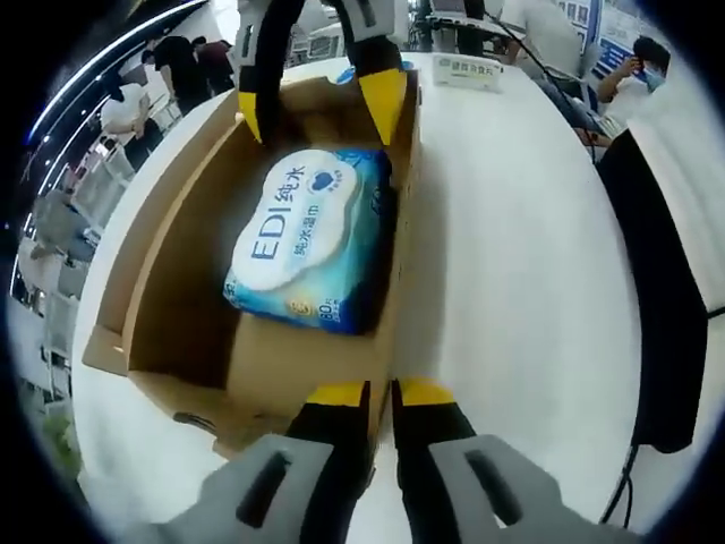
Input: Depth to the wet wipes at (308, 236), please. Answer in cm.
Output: 12.6 centimetres
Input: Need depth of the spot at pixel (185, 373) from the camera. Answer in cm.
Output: 12.8 centimetres
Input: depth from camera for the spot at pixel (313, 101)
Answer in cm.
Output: 19.6 centimetres
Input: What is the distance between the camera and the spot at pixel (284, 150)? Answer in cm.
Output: 22.4 centimetres
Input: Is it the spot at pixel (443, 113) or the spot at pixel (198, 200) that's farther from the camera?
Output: the spot at pixel (443, 113)
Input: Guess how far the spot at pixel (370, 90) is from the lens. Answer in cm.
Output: 9.6 centimetres
